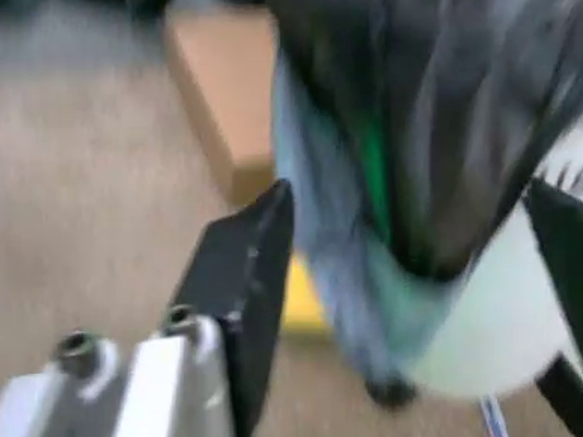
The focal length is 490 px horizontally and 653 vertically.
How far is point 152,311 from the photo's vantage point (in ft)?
1.762

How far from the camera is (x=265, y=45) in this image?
793mm

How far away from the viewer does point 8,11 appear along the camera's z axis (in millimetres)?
767

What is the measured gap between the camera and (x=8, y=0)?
30.08 inches

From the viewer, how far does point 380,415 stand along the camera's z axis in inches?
20.35
